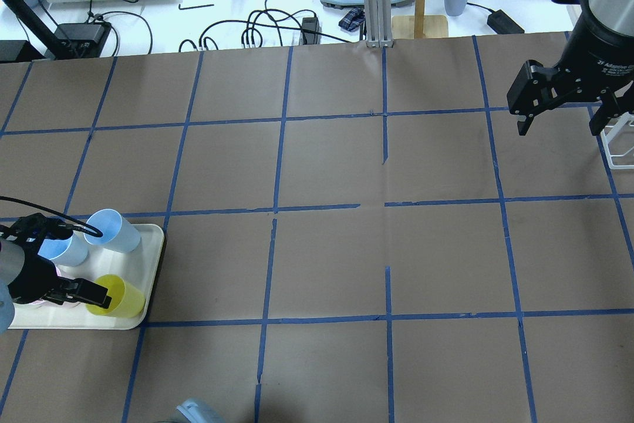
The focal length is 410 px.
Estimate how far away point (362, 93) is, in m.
1.011
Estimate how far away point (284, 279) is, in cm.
82.7
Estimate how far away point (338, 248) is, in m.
0.847
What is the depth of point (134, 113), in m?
1.033
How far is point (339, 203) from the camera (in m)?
0.893
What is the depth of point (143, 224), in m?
0.891
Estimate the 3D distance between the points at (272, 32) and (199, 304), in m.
0.815
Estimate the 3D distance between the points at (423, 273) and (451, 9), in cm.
81.6
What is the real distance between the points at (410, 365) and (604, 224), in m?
0.484
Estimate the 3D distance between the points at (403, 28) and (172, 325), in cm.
96.4
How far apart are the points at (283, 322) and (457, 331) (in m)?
0.332
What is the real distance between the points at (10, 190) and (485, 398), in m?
1.133
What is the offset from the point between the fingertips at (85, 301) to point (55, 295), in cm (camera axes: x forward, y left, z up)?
-8.4, -1.2, 2.9
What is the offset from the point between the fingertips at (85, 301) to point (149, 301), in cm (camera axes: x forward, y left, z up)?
7.9, -7.2, -1.7
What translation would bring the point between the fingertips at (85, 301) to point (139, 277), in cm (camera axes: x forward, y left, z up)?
10.1, -3.9, 2.8
